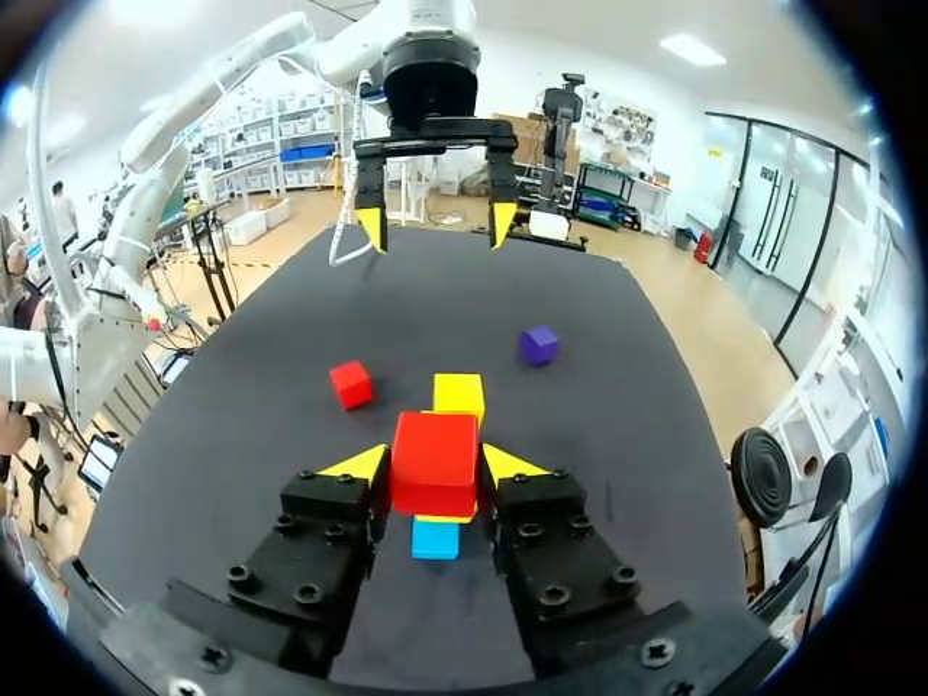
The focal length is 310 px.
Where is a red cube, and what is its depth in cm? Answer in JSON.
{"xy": [432, 467], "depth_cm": 9.2}
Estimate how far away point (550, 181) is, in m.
2.160
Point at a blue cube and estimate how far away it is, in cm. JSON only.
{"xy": [432, 537], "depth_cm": 16.9}
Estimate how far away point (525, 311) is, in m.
0.422
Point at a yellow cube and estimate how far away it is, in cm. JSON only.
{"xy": [458, 392], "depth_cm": 19.1}
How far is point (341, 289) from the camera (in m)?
0.438
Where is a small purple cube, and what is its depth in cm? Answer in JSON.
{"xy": [540, 341], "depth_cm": 32.9}
